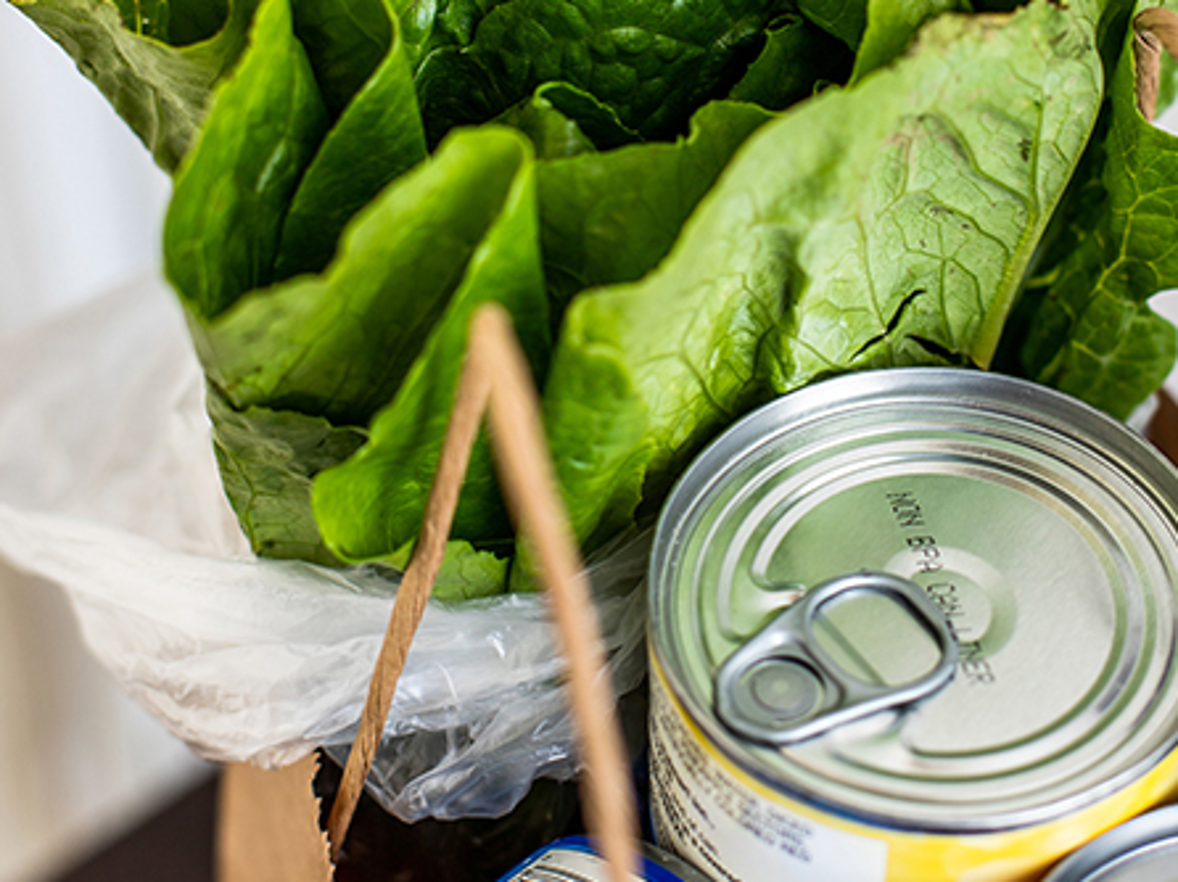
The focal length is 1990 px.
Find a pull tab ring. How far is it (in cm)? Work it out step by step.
Location: (809, 672)
Edge pixels: (714, 711), (944, 616)
Size in the image = sqrt((944 - 714)^2 + (711 - 616)^2) = 249 px
Physical size ≈ 3.1 cm
Distance = focal length * physical size / size in the image = 1990 * 3.1 / 249 = 24.8 cm
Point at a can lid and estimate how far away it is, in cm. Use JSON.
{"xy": [989, 555], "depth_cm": 26.3}
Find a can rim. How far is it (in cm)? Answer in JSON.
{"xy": [978, 400], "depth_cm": 28.0}
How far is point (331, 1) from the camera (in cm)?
26.5
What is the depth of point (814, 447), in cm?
27.6
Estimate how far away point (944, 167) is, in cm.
26.3
